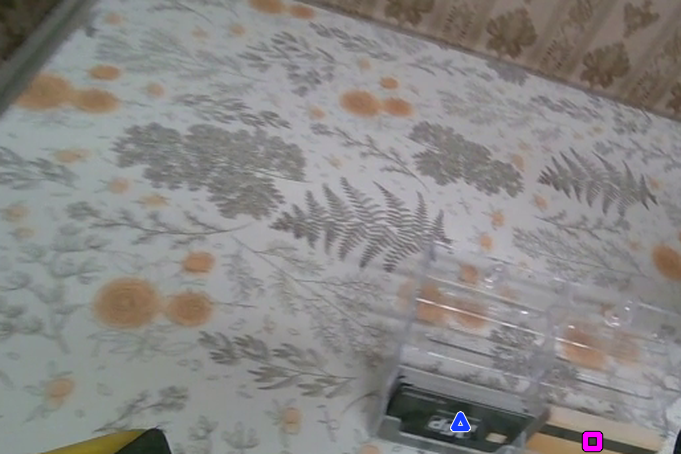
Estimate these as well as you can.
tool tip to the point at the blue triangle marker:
25.5 centimeters
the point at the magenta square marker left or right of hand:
right
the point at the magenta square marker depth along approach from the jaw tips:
19.2 centimeters
